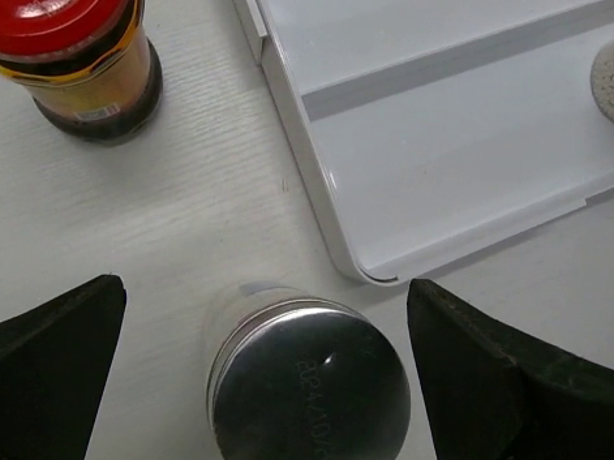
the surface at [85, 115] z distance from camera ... 225 millimetres
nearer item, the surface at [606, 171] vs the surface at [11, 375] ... the surface at [11, 375]
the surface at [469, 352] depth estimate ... 97 millimetres
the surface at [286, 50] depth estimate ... 290 millimetres
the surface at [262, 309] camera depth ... 150 millimetres
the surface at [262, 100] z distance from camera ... 294 millimetres
